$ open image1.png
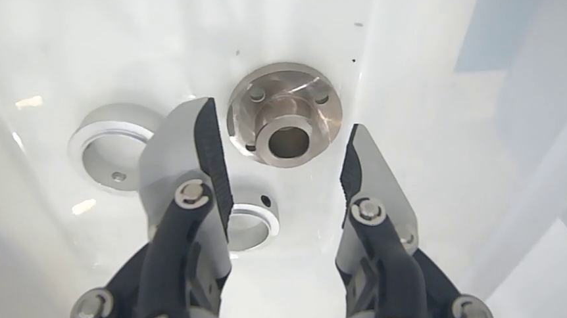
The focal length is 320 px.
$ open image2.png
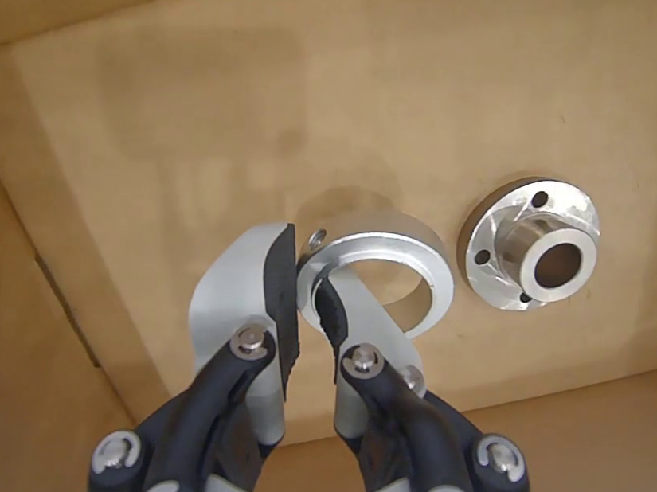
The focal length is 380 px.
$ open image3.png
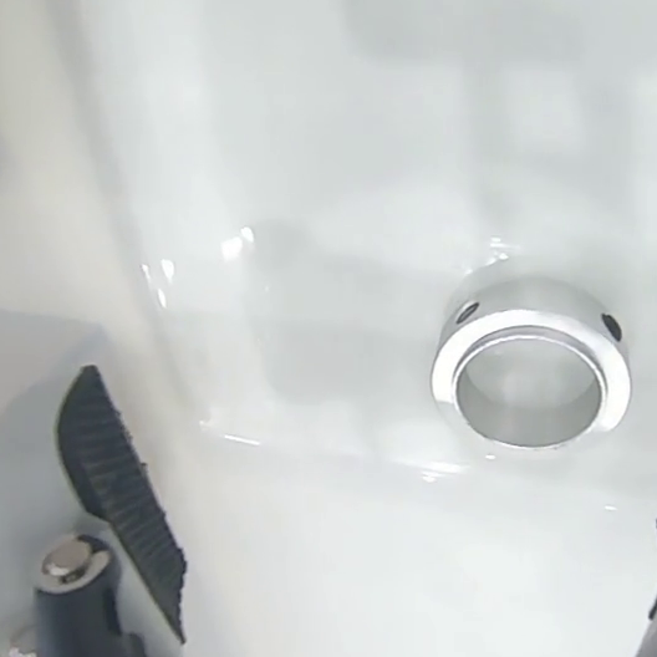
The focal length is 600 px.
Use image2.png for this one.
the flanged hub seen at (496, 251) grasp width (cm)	5.6
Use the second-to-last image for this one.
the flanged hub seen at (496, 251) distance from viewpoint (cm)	14.8
